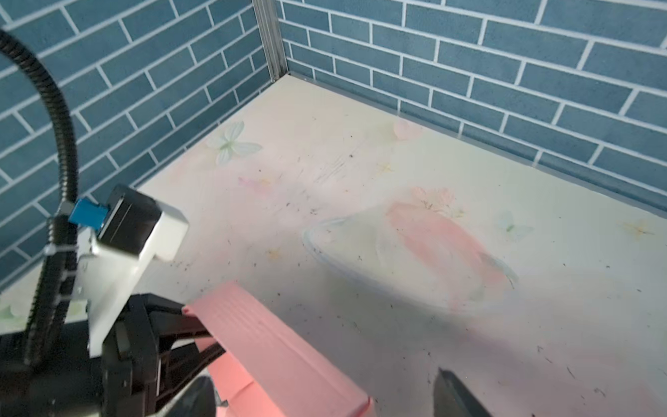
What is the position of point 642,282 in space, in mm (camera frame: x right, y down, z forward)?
(355, 78, 411)

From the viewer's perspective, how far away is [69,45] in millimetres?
466

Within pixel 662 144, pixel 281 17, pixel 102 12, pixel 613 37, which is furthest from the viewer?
pixel 281 17

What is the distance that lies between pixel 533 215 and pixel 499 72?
19.9cm

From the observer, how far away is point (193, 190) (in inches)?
22.15

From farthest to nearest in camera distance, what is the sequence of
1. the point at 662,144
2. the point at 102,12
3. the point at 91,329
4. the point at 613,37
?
the point at 102,12 → the point at 662,144 → the point at 613,37 → the point at 91,329

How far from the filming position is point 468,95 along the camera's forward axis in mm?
558

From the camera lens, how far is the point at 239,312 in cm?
24.0

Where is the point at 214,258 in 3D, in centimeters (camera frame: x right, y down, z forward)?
(-17.0, 6.7, 47.9)

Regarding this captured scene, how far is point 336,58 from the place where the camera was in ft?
2.26

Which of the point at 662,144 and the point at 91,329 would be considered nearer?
the point at 91,329

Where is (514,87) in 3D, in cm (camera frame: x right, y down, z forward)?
(26.3, -16.6, 50.3)

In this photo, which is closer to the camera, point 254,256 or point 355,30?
point 254,256

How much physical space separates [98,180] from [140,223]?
483 mm

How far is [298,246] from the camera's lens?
18.90 inches

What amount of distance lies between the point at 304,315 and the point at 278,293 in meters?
0.04

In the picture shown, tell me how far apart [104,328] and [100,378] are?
29 millimetres

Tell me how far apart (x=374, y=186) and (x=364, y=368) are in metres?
0.25

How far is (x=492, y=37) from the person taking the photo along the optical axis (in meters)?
0.48

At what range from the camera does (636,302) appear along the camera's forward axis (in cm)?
39.7

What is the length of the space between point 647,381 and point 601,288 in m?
0.09

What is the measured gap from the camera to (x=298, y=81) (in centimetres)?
73.0
